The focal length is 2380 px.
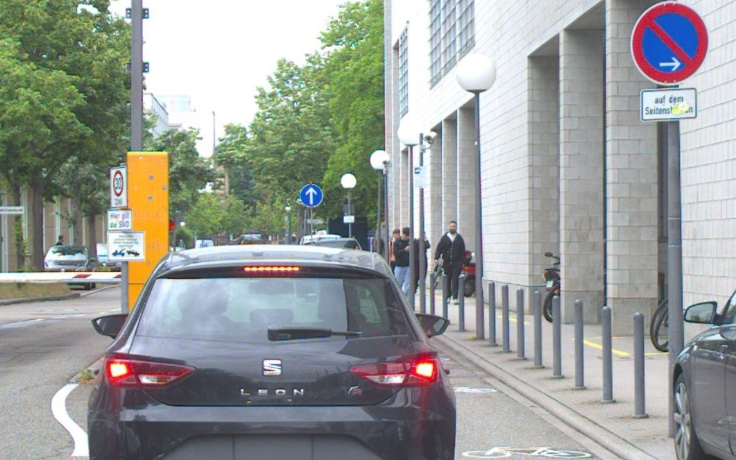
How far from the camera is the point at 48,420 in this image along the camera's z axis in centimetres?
1916

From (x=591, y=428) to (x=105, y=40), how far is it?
166 feet

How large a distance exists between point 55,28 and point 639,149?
3663 cm

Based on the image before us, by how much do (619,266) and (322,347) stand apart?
93.1ft

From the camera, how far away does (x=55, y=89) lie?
67364mm

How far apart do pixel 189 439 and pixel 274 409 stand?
39 centimetres

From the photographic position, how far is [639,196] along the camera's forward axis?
33.1m

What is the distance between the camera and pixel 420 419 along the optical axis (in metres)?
10.5

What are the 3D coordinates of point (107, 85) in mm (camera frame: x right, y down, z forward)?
(-7737, -4264, 70596)

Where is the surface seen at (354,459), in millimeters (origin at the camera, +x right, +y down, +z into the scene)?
(-60, 995, 10353)

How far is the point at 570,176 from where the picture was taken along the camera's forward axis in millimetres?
43896

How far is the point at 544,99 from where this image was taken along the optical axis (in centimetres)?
4449

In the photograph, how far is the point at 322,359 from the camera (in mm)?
10439

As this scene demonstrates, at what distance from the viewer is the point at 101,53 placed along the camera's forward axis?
67.8 metres

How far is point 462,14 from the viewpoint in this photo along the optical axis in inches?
2574

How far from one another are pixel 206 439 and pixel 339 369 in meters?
0.66

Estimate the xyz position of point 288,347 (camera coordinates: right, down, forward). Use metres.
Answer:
(-0.35, 0.52, 10.52)

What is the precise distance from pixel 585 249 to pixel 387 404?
2831cm
